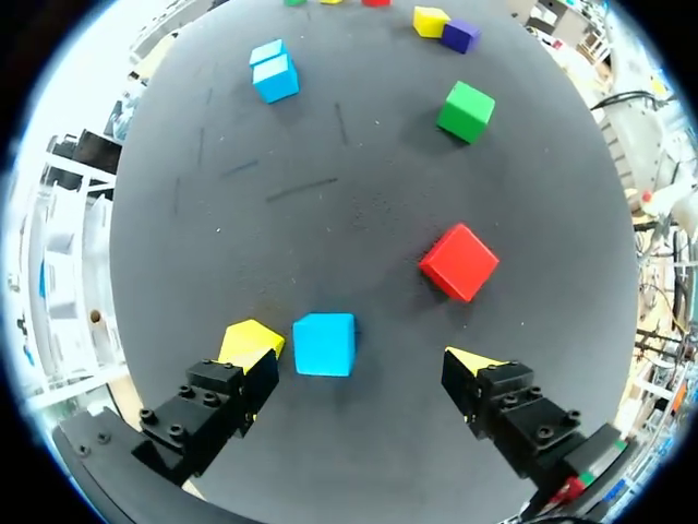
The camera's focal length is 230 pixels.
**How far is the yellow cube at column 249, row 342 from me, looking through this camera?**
12.0 cm

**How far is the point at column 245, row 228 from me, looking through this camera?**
15.0 cm

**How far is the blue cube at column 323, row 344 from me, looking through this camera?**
11.4 cm

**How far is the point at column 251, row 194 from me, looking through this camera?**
15.0 cm

